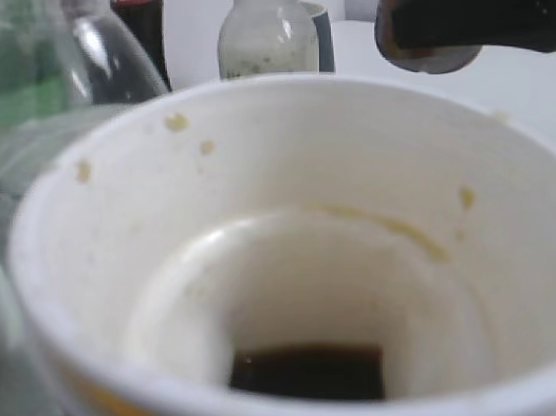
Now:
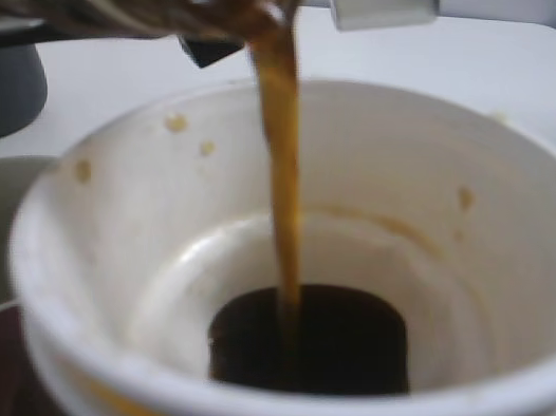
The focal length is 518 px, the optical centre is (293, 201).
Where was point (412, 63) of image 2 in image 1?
out of view
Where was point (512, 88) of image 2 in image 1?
out of view
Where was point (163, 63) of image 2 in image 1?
[429, 79]
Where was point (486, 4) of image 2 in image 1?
out of view
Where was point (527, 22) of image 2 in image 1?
out of view
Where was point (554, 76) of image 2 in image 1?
out of view
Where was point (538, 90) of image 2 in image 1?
out of view
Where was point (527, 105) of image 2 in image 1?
out of view
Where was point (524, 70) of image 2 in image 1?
out of view
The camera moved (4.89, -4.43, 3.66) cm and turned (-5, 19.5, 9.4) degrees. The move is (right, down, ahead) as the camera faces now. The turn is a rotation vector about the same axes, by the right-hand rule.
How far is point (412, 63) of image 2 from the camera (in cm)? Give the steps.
In image 1: out of view, so can't triangulate
Depth ≈ 48.0 cm
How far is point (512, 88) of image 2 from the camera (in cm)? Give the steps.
In image 1: out of view, so can't triangulate
Depth ≈ 44.7 cm
